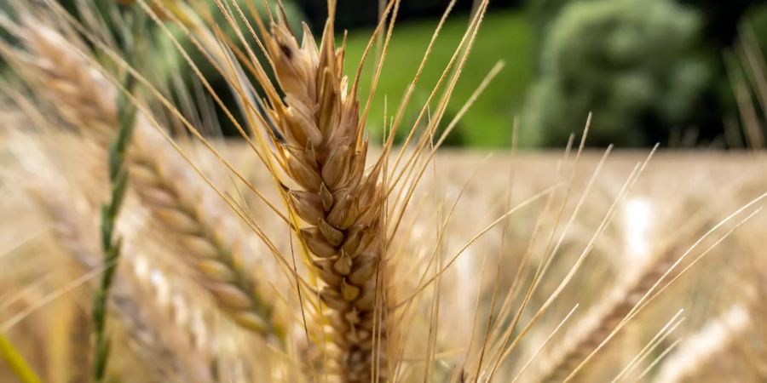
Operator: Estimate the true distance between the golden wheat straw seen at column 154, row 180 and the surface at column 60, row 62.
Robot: 3.4 centimetres
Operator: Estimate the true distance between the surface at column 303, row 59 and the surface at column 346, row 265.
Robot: 4.4 centimetres
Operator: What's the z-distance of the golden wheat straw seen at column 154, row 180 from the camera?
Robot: 24.7 centimetres
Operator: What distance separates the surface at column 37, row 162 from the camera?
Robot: 26.1 centimetres
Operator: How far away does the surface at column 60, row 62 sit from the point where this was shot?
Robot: 24.7 centimetres
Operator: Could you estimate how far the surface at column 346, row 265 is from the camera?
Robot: 22.9 centimetres
